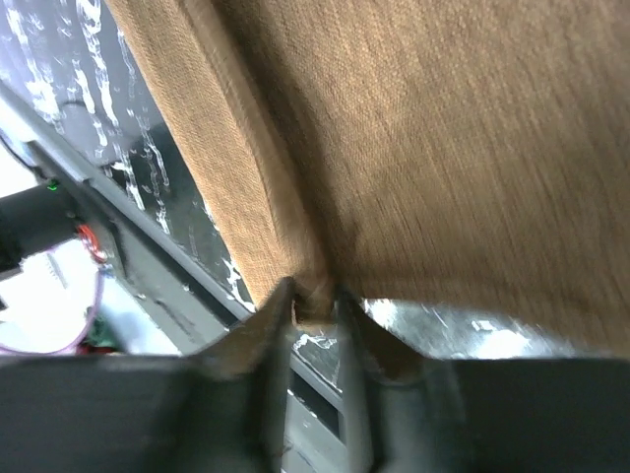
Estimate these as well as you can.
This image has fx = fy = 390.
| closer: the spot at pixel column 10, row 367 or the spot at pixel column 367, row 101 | spot at pixel column 10, row 367 |
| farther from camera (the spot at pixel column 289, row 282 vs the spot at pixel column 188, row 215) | spot at pixel column 188, row 215 |
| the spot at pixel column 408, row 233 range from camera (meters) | 0.117 |
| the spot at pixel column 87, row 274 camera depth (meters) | 0.587 |
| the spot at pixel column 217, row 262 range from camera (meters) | 0.236 |
